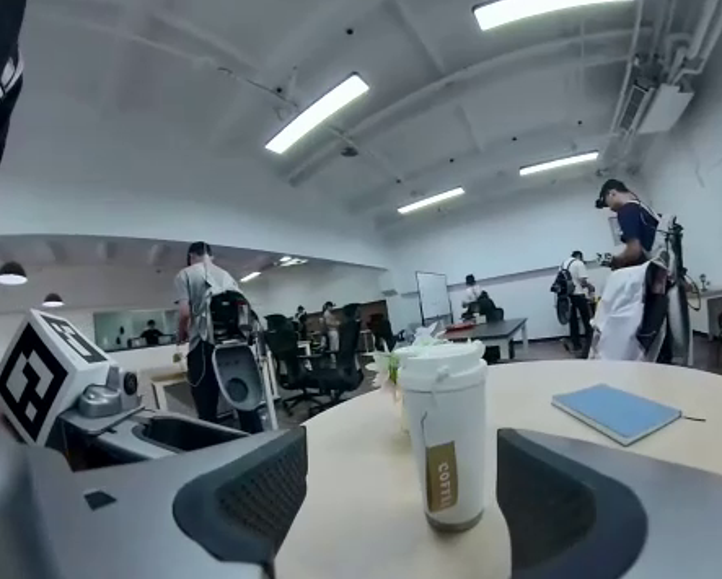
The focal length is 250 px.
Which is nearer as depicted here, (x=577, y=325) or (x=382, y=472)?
(x=382, y=472)

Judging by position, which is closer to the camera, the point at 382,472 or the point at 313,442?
the point at 382,472

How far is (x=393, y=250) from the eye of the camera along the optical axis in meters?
5.92

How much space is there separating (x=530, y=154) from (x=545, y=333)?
331.5 centimetres

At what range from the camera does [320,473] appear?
0.34m

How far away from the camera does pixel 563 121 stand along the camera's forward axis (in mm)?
2619

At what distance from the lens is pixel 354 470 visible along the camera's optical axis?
33.8 centimetres

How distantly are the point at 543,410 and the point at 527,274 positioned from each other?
15.542 feet

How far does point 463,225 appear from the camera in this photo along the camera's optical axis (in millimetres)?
4941

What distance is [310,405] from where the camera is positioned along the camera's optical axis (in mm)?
2850

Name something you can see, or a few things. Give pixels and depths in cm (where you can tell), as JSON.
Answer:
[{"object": "book", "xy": [616, 415]}, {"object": "cup", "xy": [445, 444], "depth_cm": 17.9}]

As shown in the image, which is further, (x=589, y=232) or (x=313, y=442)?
(x=589, y=232)

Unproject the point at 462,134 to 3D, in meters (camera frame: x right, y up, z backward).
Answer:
(1.472, 2.407, -3.254)

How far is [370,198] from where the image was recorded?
5089 mm

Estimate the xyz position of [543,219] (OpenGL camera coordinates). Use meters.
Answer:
(3.497, 1.443, -3.951)

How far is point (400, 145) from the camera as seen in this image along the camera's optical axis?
355.7 cm

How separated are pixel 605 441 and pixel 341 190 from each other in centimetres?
504.1

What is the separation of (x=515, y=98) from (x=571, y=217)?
257.4cm
